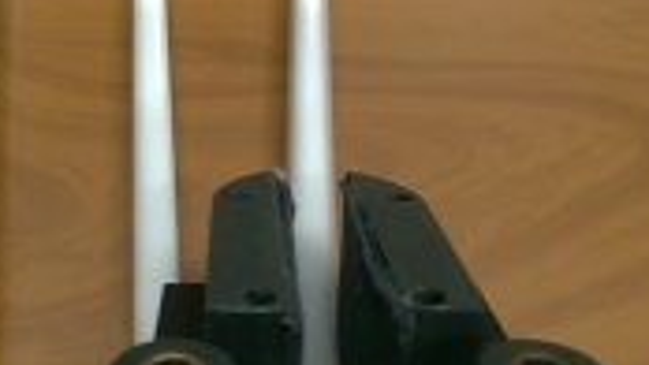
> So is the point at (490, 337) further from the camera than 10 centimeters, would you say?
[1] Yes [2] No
2
